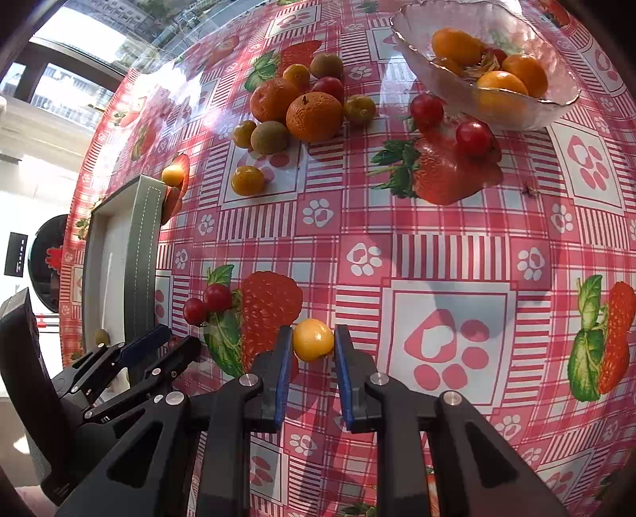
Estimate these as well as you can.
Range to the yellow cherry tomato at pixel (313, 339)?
0.111 metres
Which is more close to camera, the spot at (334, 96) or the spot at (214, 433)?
the spot at (214, 433)
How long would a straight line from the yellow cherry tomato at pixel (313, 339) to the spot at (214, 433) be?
0.066 metres
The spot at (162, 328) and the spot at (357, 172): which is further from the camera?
the spot at (162, 328)
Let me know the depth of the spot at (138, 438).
0.043 metres
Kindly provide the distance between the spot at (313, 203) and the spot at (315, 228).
0.016 metres
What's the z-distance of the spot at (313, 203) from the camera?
0.149 metres
